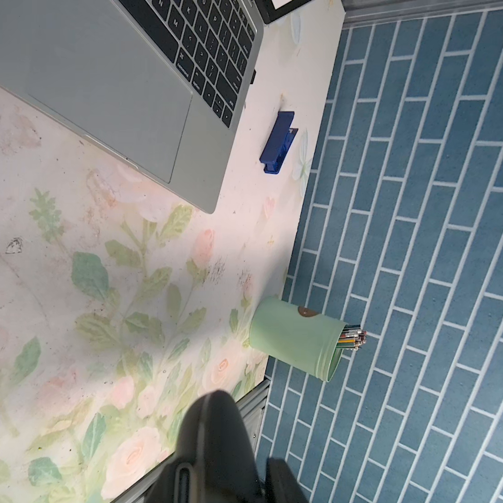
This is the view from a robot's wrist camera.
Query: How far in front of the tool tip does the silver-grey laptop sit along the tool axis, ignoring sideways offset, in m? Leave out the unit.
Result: 0.232
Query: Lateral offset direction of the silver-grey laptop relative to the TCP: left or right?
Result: left
